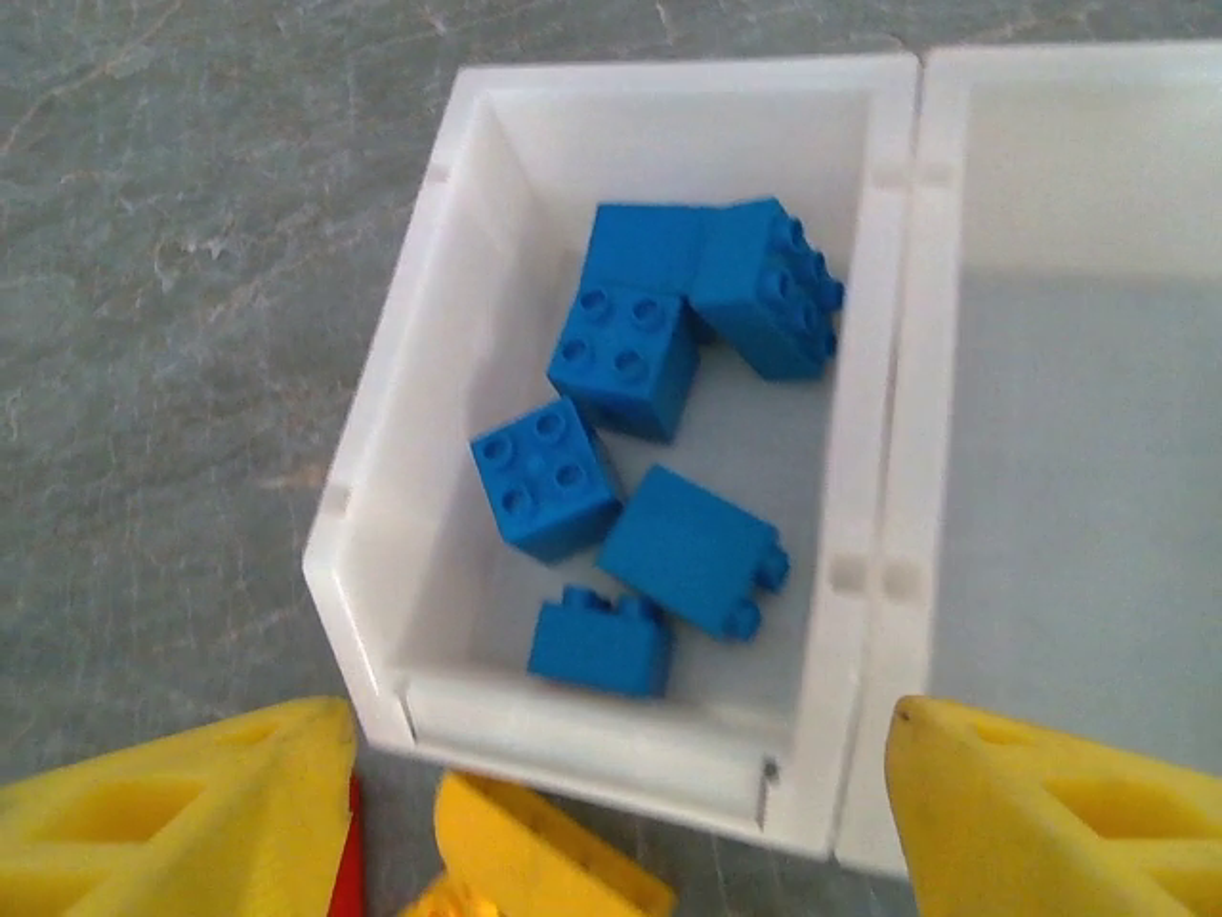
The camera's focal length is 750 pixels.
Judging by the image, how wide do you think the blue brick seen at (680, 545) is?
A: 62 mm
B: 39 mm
B
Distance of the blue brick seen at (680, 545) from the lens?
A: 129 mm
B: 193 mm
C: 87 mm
B
